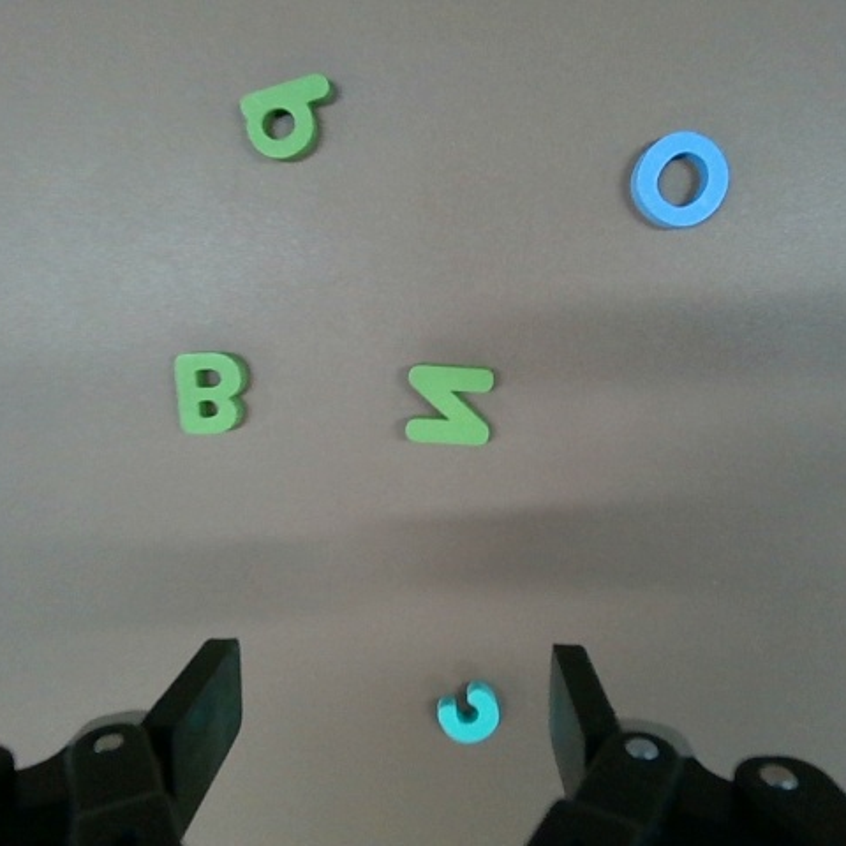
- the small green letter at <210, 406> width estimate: 24 millimetres
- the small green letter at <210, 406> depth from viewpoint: 268 millimetres
